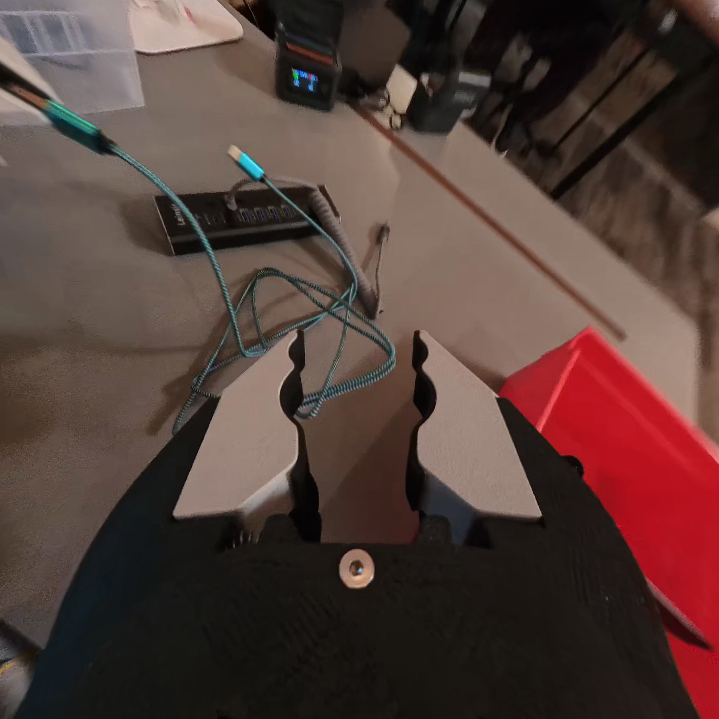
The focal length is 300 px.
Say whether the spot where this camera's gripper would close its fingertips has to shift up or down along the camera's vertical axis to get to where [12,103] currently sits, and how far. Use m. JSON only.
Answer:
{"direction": "up", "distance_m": 0.087}

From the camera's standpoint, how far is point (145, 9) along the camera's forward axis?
0.358m

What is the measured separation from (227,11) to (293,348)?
575mm

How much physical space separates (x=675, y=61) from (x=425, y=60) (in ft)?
3.519

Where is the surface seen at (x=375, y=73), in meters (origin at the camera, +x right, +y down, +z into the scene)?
(0.025, -0.443, 0.467)

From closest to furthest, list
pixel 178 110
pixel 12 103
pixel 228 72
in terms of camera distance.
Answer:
1. pixel 12 103
2. pixel 178 110
3. pixel 228 72

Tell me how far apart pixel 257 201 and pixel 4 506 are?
0.957ft

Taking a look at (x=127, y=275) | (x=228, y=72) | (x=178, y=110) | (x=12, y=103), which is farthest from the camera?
(x=228, y=72)

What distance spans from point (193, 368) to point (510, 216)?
1.625 feet

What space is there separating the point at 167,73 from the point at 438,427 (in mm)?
491

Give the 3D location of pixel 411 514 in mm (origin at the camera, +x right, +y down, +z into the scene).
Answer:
(46, 137, 266)

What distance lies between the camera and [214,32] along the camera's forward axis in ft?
1.263

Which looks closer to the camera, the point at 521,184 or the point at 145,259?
the point at 145,259

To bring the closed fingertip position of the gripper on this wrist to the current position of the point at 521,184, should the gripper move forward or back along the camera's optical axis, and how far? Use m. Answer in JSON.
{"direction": "forward", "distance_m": 0.365}

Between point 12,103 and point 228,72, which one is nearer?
point 12,103

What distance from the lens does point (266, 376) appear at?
4.00 inches

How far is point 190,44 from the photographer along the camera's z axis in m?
0.364

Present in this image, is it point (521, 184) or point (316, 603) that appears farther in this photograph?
point (521, 184)

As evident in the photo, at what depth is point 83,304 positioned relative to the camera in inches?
9.26

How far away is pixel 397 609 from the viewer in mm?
45

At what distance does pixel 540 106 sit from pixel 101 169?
222.5 cm

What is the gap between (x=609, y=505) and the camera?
1.133 ft

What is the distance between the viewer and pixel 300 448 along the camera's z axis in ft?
0.254

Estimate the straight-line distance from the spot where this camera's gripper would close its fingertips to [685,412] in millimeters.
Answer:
583

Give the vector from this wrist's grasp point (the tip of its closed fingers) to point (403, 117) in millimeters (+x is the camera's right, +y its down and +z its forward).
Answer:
(67, -354, 306)

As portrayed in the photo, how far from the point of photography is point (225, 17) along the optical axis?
0.401 metres

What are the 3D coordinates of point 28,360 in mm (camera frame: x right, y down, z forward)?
(-232, 1, 212)
